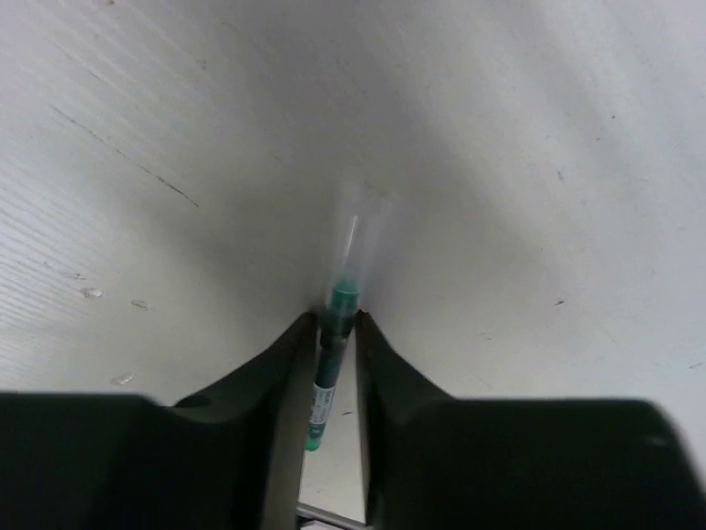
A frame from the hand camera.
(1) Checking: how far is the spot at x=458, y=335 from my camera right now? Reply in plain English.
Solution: The depth of the spot at x=458, y=335 is 6.0 in.
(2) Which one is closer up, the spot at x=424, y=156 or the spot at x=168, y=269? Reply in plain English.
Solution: Weighing the spot at x=424, y=156 against the spot at x=168, y=269 for camera distance, the nearer is the spot at x=424, y=156.
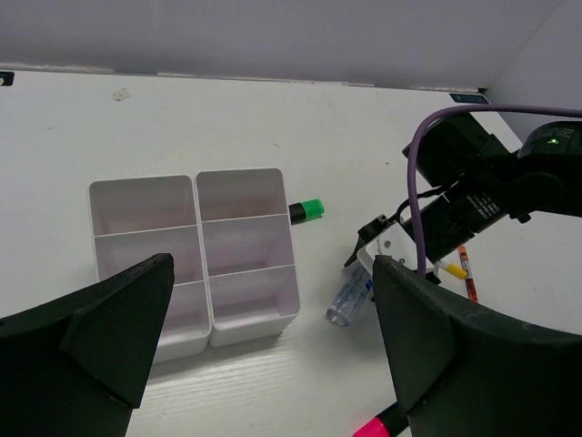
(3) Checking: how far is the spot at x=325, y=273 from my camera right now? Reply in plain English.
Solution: The depth of the spot at x=325, y=273 is 19.3 in.
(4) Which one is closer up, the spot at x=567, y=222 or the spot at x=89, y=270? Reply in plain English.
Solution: Weighing the spot at x=567, y=222 against the spot at x=89, y=270 for camera distance, the nearer is the spot at x=89, y=270.
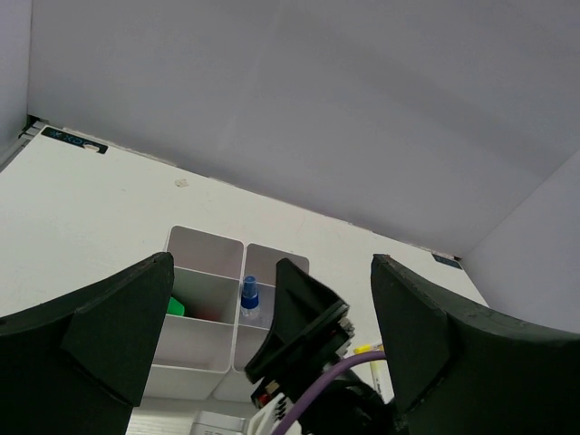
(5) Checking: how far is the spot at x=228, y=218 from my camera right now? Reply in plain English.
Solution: The depth of the spot at x=228, y=218 is 27.9 in.
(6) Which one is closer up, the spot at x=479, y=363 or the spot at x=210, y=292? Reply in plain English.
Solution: Weighing the spot at x=479, y=363 against the spot at x=210, y=292 for camera distance, the nearer is the spot at x=479, y=363.
